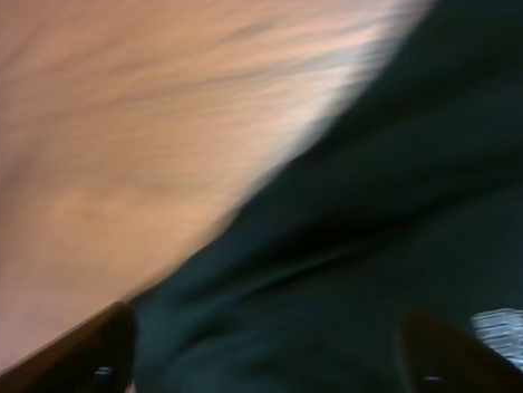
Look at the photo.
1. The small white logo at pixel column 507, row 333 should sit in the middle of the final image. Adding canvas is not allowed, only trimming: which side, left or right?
left
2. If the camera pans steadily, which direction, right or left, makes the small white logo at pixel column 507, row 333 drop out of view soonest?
left
